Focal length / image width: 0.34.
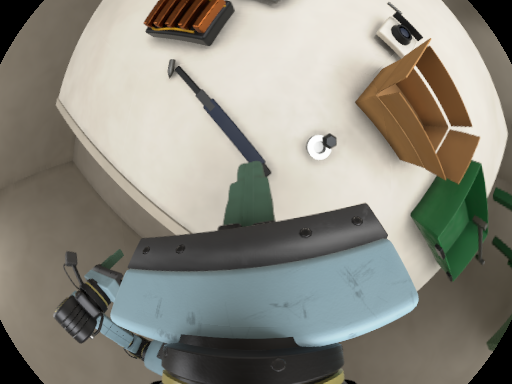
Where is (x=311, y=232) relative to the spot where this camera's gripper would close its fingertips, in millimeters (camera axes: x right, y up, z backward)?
(23, -32, 93)

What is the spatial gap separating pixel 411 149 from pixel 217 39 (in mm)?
462

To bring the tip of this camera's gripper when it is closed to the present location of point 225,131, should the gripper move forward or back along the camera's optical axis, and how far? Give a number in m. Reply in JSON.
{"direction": "forward", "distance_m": 0.183}

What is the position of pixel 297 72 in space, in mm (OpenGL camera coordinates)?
(84, 241, -283)

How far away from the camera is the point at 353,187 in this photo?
347 mm

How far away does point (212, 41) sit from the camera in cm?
26.5

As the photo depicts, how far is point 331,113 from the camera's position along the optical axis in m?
0.302

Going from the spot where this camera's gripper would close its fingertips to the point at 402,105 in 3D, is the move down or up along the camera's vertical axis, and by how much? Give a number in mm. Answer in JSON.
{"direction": "up", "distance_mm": 101}

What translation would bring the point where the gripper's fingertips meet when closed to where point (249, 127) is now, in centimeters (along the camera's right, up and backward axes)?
(-1.0, 11.4, -18.3)

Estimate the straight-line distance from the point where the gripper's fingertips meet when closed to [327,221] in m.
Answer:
0.100

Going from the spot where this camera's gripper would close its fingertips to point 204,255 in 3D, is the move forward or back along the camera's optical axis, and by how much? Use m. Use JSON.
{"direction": "back", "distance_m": 0.092}

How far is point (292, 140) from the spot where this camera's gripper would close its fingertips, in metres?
0.215

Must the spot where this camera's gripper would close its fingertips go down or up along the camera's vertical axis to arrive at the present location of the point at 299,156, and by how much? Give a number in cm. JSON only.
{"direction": "up", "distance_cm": 5.5}

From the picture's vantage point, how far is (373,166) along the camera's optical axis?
32.4cm

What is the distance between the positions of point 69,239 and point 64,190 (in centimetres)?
68.0

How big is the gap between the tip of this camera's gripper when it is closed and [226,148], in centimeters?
22.4

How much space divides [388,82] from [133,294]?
34.1 cm

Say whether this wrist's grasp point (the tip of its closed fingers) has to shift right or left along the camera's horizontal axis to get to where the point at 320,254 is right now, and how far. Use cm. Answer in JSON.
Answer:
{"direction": "right", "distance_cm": 2.4}

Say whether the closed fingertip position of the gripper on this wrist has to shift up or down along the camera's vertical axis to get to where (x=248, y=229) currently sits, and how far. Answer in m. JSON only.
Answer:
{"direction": "down", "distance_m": 0.032}

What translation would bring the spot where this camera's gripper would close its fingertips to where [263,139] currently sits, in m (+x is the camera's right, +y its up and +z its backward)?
(0.019, 0.089, -0.188)
